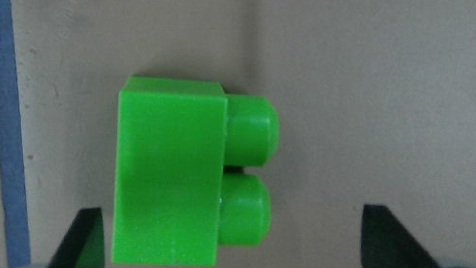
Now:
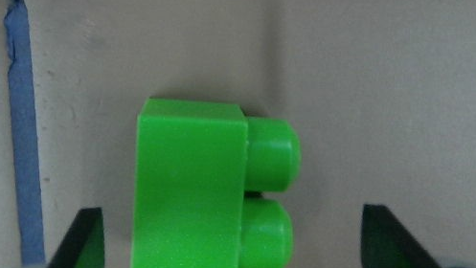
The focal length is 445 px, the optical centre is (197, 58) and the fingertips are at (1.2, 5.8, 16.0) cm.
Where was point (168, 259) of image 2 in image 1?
[149, 234]
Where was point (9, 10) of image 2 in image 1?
out of view
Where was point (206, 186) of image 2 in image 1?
[186, 161]
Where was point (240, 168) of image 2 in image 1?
[220, 144]
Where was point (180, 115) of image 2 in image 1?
[161, 92]
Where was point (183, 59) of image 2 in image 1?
[164, 38]
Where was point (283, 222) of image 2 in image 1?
[262, 195]
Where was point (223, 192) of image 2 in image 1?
[203, 167]
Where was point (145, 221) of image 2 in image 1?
[126, 197]
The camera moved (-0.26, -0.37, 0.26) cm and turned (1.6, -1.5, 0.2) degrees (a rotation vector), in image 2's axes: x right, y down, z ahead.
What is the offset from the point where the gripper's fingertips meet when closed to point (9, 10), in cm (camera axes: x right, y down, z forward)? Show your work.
In image 1: out of view, so can't triangulate
Depth by eye ≈ 17.9 cm
Right of the camera = (x − centre x) × depth ÷ focal length = (9 − 197) × 17.9 ÷ 445 = -7.6 cm
Down from the camera = (y − centre y) × depth ÷ focal length = (10 − 58) × 17.9 ÷ 445 = -1.9 cm
Offset = (right, down, depth) − fingertips = (-7.6, -1.9, 17.9) − (1.2, 5.8, 16.0) = (-8.8, -7.7, 1.9) cm
Between the fingers? no
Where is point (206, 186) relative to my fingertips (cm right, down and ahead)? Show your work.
In image 1: (186, 161)
Lens distortion: small
With the camera's turn undone = (186, 161) rotated by (-1.6, 1.5, -0.2) degrees = (198, 174)
Shift in y = 174 − 186 = -12 px
Pixels from centre = 174 − 58 = 116 px
Depth = (focal length × move down − pixels from centre × move ahead) ÷ shift = (445 × (-0.37) − 116 × 0.26) ÷ (-12) = (-164.65 − 30.16) ÷ (-12) = -194.81 ÷ (-12) = 16.2 cm
Right of the camera = (x − centre x) × depth ÷ focal length = (206 − 197) × 16.2 ÷ 445 = 0.3 cm
Down from the camera = (y − centre y) × depth ÷ focal length = (186 − 58) × 16.2 ÷ 445 = 4.7 cm
Offset = (right, down, depth) − fingertips = (0.3, 4.7, 16.2) − (1.2, 5.8, 16.0) = (-0.9, -1.1, 0.2) cm
Between the fingers? maybe
